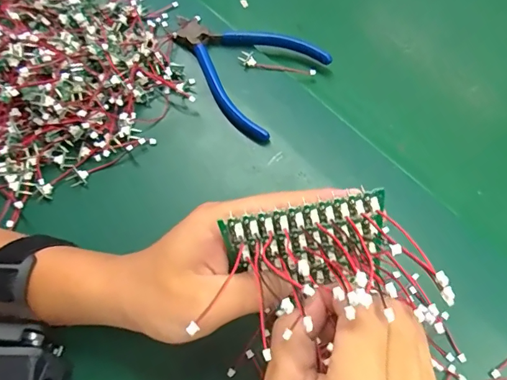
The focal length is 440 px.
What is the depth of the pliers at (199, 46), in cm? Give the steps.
Edge pixels: (173, 39), (331, 59)
True span parallel to the image plane ≈ 13.6 cm
Apparent span = √((331 - 173)² + (59 - 39)²) = 159 px
Distance = focal length · true span / apparent span = 440 · 13.6 / 159 = 37.6 cm
